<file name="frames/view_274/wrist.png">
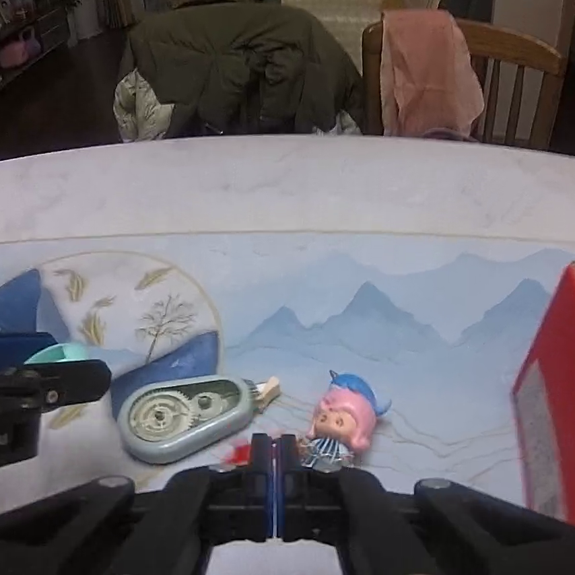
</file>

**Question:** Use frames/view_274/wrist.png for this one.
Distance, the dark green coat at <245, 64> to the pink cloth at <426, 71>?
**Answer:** 42.2 cm

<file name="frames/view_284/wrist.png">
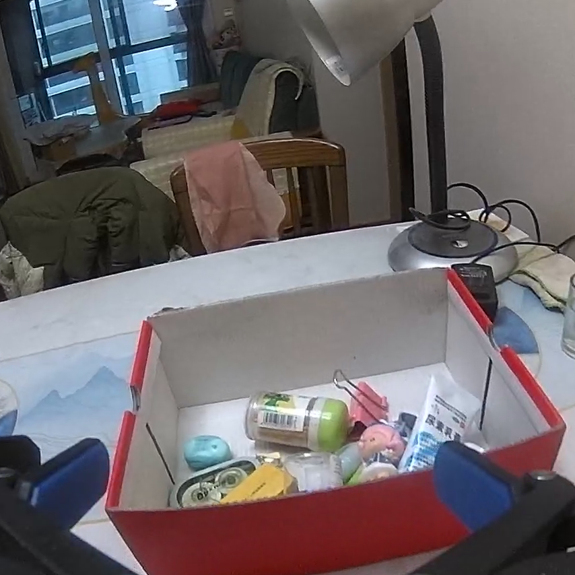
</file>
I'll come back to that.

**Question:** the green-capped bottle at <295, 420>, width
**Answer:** 4.4 cm

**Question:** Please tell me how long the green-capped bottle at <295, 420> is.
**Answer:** 8.6 cm

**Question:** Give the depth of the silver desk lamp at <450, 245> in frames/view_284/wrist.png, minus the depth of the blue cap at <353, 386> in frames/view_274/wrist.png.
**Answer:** 35.3 cm

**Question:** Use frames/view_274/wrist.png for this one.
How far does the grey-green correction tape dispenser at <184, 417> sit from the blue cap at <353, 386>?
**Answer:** 9.8 cm

